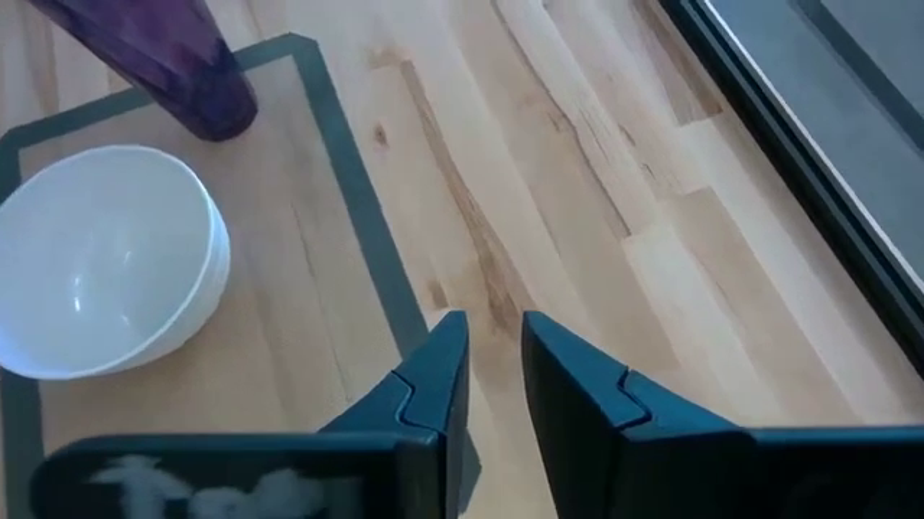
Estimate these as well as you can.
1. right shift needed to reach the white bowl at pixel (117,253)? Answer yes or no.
no
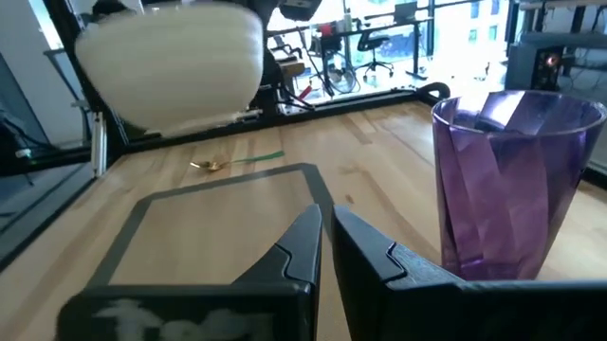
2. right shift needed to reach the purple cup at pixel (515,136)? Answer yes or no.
yes
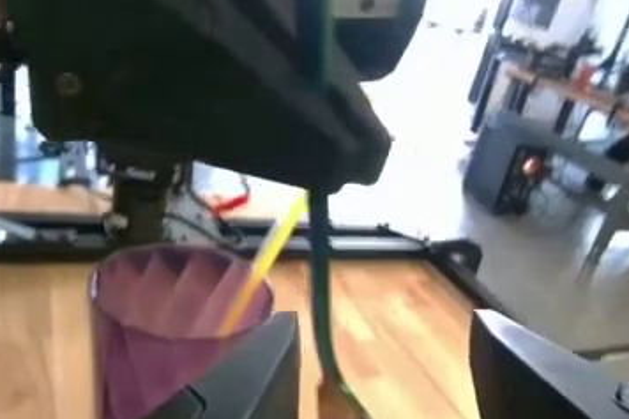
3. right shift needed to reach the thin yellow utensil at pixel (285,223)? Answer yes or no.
no
